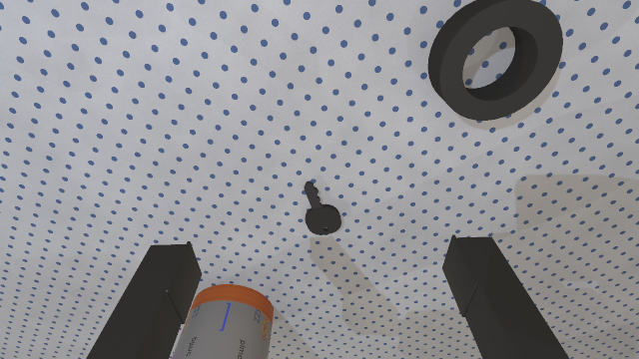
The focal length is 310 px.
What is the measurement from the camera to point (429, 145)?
183 mm

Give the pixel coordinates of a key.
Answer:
[320,213]

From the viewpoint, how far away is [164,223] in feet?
0.71

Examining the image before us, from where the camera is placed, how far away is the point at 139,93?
166mm

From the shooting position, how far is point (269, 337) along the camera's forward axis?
24.8 centimetres

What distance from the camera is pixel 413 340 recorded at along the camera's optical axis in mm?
299

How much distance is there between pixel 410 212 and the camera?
21.2cm

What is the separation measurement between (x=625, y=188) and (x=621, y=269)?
3.37 inches

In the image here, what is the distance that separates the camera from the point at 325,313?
27.5cm

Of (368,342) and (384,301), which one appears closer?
(384,301)

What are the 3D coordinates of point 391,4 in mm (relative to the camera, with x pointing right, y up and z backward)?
(33, 80, -144)

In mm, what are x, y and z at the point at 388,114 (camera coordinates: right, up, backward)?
(38, 36, -173)

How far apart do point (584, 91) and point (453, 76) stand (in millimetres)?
82

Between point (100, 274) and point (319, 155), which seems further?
point (100, 274)

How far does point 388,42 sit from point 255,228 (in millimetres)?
145

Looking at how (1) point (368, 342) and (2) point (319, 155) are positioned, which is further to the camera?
(1) point (368, 342)

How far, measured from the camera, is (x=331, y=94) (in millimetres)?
167

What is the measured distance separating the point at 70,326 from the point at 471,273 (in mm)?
349
